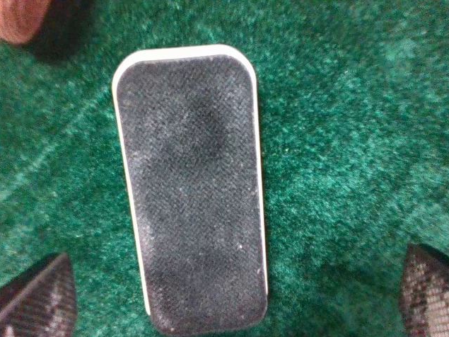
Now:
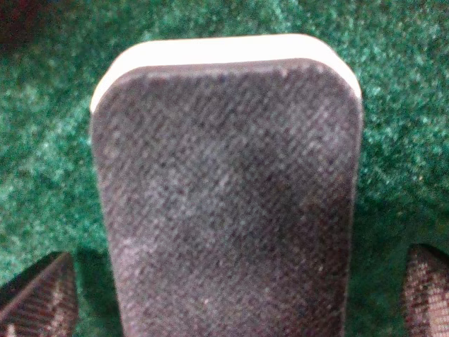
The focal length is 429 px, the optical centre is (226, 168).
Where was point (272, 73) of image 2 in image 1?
[205, 59]
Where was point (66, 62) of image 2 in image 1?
[92, 66]
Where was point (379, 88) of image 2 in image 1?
[271, 75]
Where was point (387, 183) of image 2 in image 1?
[283, 131]
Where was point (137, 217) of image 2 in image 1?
[140, 138]
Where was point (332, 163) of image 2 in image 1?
[240, 103]
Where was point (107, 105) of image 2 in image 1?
[124, 77]
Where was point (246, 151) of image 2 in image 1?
[196, 99]
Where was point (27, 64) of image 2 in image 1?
[69, 68]
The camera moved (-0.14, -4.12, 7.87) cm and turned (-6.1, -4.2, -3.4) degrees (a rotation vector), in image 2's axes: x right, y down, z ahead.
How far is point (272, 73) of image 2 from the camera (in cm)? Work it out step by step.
In image 1: (205, 59)
Lens distortion: small
Without the rotation = (205, 59) rotated by (6.1, 4.2, 3.4) degrees = (244, 9)
Shift in y = 9 - 73 = -64 px
Pixels from centre = 9 - 168 = -159 px
Depth = (focal length * move down - pixels from centre * move ahead) / shift = (429 * (-4.12) - (-159) * 7.87) / (-64) = (-1767.48 - (-1251.33)) / (-64) = -516.15 / (-64) = 8.1 cm
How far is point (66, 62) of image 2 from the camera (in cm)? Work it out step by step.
In image 1: (92, 66)
Lens distortion: small
Without the rotation = (92, 66) rotated by (6.1, 4.2, 3.4) degrees = (130, 12)
Shift in x = 130 - 66 = 64 px
Pixels from centre = 130 - 226 = -96 px
Depth = (focal length * move right - pixels from centre * move ahead) / shift = (429 * (-0.14) - (-96) * 7.87) / 64 = (-60.06 - (-755.52)) / 64 = 695.46 / 64 = 10.9 cm
